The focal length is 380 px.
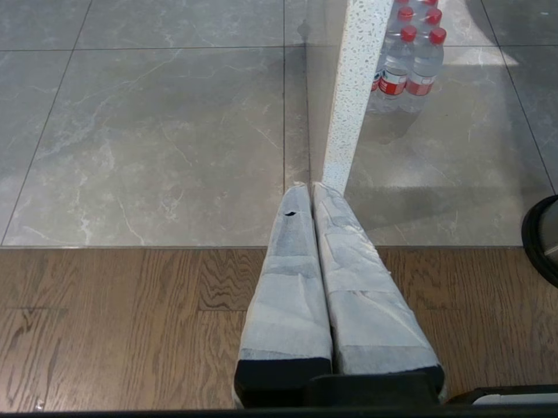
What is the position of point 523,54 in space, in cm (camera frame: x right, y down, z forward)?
(68.0, -43.1, 106.2)

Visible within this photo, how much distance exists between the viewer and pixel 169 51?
1090mm

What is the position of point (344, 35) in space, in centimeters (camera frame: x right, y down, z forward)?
(6.2, -16.6, 36.6)

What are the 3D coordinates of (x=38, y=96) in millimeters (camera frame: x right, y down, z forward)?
(-649, -302, 1013)

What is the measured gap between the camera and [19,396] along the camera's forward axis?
66.6 centimetres

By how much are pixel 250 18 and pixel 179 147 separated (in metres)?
0.51

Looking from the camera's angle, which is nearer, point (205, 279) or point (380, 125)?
point (205, 279)

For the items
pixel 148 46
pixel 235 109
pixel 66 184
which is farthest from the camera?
pixel 148 46

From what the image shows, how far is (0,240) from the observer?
810mm

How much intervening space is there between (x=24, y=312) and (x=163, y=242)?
0.29 metres

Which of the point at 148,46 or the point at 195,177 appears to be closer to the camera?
the point at 195,177

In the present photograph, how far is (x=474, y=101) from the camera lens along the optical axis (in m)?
0.98

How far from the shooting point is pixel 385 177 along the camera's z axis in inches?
34.57

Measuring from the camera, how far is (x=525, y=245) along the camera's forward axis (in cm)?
78.5

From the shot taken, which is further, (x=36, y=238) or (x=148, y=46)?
(x=148, y=46)

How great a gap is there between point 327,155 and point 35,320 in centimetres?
64.7

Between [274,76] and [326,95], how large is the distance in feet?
1.85

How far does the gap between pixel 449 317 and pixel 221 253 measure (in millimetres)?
470

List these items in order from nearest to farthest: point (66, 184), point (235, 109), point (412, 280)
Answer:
1. point (412, 280)
2. point (66, 184)
3. point (235, 109)

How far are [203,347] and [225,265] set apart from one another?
0.17 m

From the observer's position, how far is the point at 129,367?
2.259 ft

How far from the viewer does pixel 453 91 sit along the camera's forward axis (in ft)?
3.29

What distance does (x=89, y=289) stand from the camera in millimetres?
756
